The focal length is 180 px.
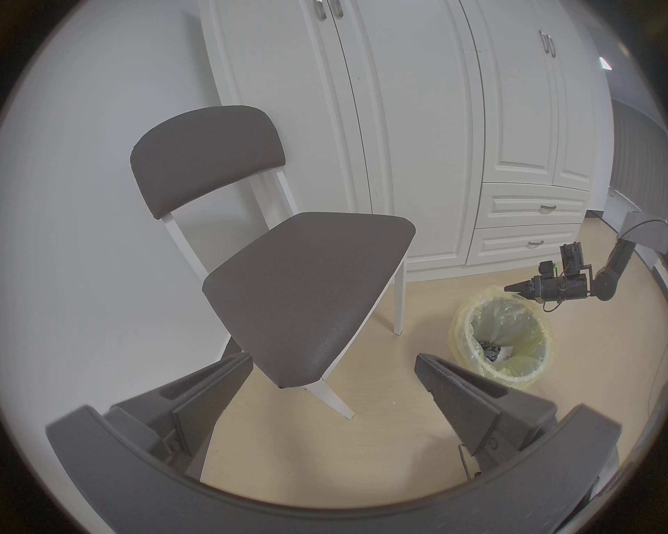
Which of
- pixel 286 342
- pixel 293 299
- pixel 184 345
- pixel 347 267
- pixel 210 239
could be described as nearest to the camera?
pixel 286 342

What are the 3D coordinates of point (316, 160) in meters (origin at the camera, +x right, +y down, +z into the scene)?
(-0.052, -0.329, 0.505)

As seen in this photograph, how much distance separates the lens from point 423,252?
682mm

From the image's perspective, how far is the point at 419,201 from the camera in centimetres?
55.3

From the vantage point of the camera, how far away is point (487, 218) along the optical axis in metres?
0.543

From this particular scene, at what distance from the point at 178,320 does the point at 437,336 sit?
2.859 feet

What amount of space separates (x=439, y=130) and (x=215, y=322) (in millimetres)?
993

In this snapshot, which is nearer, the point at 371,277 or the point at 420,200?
the point at 371,277

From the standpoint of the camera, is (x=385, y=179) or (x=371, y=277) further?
(x=385, y=179)

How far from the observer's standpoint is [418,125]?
40.4 centimetres

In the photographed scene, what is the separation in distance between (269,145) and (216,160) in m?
0.165

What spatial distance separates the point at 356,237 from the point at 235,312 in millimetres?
258

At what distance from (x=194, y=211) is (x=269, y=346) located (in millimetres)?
624

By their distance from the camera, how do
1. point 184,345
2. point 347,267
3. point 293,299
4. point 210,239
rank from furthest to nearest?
point 210,239 → point 184,345 → point 347,267 → point 293,299

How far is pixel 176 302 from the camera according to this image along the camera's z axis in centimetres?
44.1

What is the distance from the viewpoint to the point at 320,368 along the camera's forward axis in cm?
17.2

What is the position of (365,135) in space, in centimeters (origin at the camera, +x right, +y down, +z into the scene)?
(9.2, -38.2, 44.4)

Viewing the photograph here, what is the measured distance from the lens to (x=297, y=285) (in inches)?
10.84

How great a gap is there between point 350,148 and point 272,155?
22.9 cm

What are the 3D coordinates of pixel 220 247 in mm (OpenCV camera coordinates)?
(-474, -87, 682)

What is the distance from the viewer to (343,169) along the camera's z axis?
0.517 meters

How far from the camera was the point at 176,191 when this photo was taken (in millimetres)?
280

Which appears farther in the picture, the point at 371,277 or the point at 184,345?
the point at 184,345
